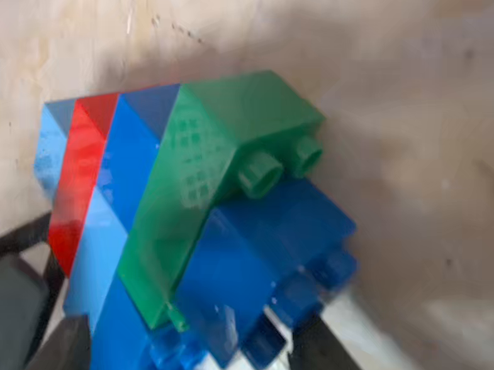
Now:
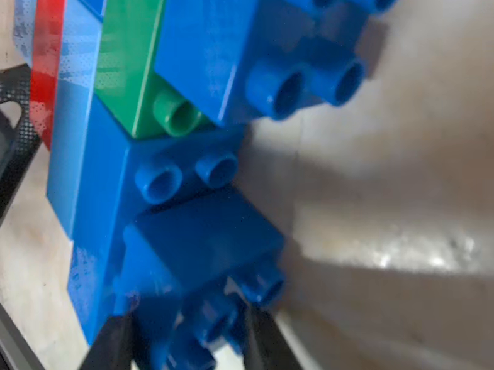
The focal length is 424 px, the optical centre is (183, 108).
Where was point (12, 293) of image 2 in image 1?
hidden
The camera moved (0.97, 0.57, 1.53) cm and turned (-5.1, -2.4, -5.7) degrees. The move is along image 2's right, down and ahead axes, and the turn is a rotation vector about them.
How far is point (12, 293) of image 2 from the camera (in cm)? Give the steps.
Same point in image 1: hidden, so can't triangulate
Depth: about 31.5 cm
